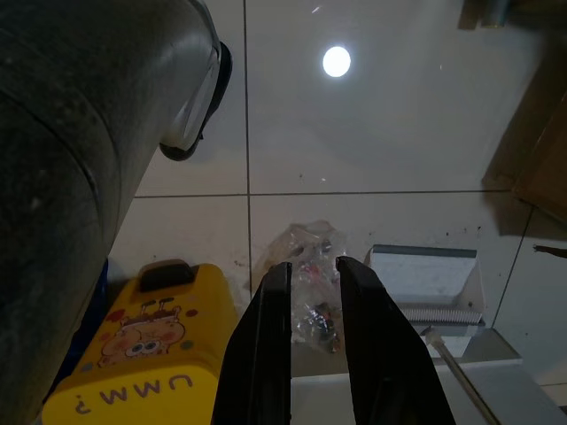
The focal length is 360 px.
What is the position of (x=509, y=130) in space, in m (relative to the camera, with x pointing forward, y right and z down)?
(0.617, 0.389, -0.132)

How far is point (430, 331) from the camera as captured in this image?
0.620 meters

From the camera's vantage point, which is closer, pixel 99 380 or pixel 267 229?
pixel 99 380

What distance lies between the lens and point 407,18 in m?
0.536

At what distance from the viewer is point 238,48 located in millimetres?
538

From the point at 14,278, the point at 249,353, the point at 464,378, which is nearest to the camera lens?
the point at 249,353

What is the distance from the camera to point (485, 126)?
2.008ft

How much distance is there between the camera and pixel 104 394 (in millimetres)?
397

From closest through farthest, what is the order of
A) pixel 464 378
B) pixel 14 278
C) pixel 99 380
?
1. pixel 14 278
2. pixel 99 380
3. pixel 464 378

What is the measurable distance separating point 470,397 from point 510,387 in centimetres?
18.0

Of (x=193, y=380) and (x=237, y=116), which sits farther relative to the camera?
(x=237, y=116)

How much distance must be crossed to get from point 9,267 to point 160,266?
0.558 m

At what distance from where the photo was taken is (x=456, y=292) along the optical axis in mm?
699

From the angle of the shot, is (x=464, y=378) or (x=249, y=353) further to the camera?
(x=464, y=378)

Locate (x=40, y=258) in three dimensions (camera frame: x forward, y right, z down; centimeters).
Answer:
(10.4, -7.1, 1.5)

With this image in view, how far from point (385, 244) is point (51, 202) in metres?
0.612

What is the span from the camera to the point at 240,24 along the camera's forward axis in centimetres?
52.6

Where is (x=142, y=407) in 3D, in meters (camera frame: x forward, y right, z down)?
(0.404, -0.161, 0.228)

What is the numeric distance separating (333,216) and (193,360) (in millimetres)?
336

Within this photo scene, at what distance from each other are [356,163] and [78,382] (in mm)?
494

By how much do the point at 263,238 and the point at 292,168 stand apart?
0.444ft

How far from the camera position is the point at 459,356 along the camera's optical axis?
665 mm

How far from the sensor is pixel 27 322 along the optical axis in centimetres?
9.9
